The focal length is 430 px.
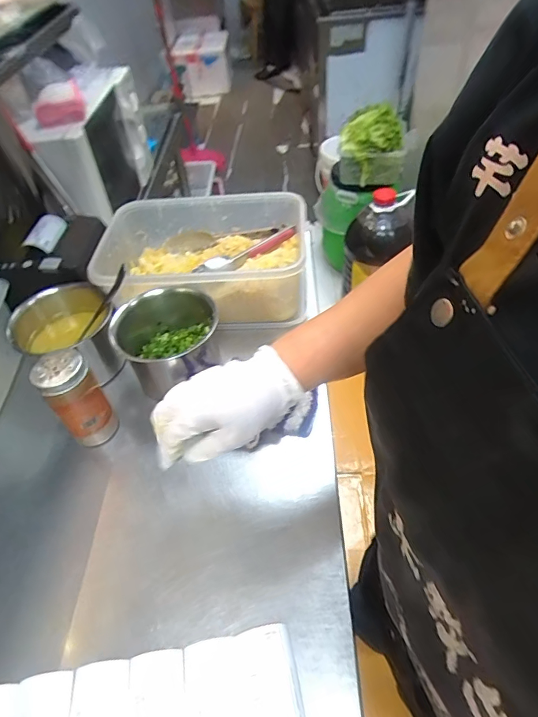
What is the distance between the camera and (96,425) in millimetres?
523

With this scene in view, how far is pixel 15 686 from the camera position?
0.375m

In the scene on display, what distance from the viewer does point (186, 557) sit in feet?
1.480

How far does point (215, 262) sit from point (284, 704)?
0.519 m

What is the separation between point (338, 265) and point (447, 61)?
80.5 cm

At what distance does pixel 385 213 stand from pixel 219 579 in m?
1.381

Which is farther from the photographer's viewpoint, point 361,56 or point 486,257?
point 361,56

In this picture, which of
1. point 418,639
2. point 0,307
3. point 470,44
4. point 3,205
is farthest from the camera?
point 470,44

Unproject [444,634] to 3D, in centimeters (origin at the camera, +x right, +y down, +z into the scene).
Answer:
(8.8, 13.8, 21.6)

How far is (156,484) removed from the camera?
0.517 m

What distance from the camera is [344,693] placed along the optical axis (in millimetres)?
363

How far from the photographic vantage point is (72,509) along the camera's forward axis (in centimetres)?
50.4

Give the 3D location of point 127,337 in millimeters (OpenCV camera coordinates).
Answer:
(-212, -31, 647)

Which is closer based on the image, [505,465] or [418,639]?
[505,465]

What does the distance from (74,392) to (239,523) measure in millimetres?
232

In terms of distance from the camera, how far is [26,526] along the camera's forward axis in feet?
1.601

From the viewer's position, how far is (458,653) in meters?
0.207

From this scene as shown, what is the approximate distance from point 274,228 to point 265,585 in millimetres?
543

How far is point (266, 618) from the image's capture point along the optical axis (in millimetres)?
406

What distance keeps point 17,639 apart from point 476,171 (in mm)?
541

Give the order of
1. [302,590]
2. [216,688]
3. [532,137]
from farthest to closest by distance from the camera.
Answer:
[302,590], [216,688], [532,137]

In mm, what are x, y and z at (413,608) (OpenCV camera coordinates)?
(80, 139, 240)

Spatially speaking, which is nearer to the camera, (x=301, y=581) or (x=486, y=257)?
(x=486, y=257)
